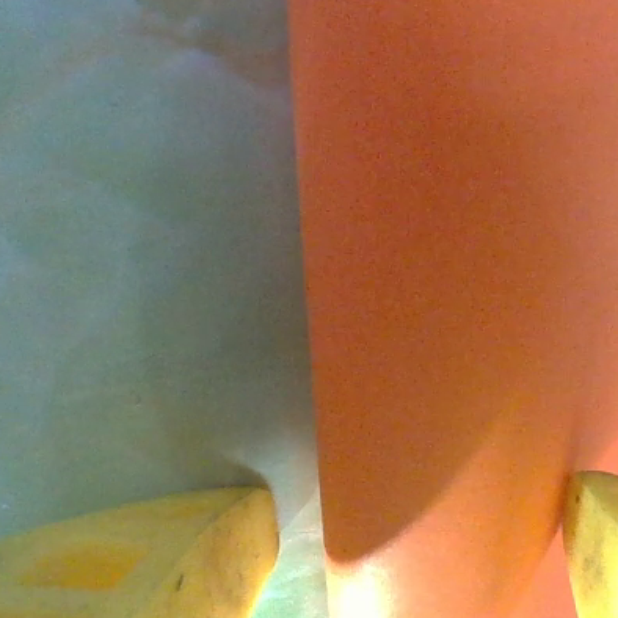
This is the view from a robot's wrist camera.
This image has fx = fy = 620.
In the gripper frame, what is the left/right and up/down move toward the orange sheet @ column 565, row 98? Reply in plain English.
Move 20 mm right and 53 mm up.
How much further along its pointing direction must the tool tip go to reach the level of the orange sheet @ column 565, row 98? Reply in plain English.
Estimated 12 mm.
